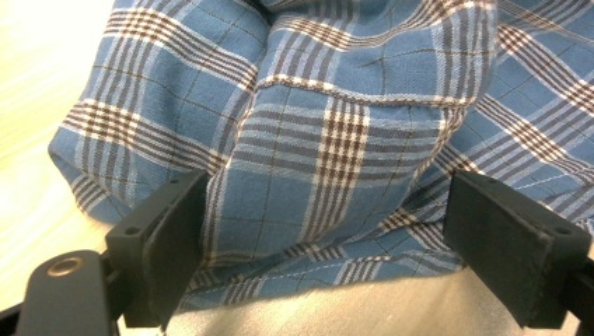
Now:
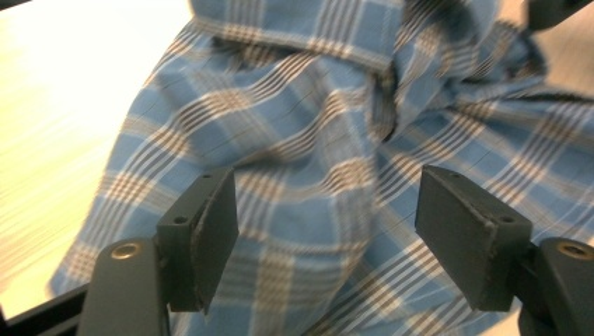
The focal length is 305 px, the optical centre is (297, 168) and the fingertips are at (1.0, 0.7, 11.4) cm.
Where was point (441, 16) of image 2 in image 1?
out of view
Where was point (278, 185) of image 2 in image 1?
[343, 32]
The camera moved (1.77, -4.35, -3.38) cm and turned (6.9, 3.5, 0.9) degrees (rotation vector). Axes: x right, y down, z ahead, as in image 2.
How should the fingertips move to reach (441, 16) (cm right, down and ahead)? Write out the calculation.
Match in image 1: out of view, so can't triangulate
Depth: about 15.2 cm
Right of the camera: about 7.3 cm
Down from the camera: about -7.7 cm
From the fingertips = (right, down, depth) - fingertips = (7.3, -7.7, 15.2) - (1.0, 0.7, 11.4) = (6.3, -8.4, 3.8) cm
Is that point where the fingertips would close? no
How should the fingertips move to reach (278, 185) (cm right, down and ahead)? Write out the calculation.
Match in image 1: (343, 32)
Lens distortion: small
Corrected for the turn = (343, 32) rotated by (-6.9, -3.5, -0.9) degrees = (321, 74)
Disparity in y = 74 - 185 = -111 px
Pixels from centre = 74 - 168 = -94 px
Depth = (focal length * move down - pixels from centre * move ahead) / disparity = (305 * (-4.35) - (-94) * (-3.38)) / (-111) = (-1326.75 - 317.72) / (-111) = -1644.47 / (-111) = 14.8 cm
Right of the camera = (x - centre x) * depth / focal length = (278 - 297) * 14.8 / 305 = -0.9 cm
Down from the camera = (y - centre y) * depth / focal length = (185 - 168) * 14.8 / 305 = 0.8 cm
From the fingertips = (right, down, depth) - fingertips = (-0.9, 0.8, 14.8) - (1.0, 0.7, 11.4) = (-1.9, 0.1, 3.4) cm
Is that point where the fingertips would close? no
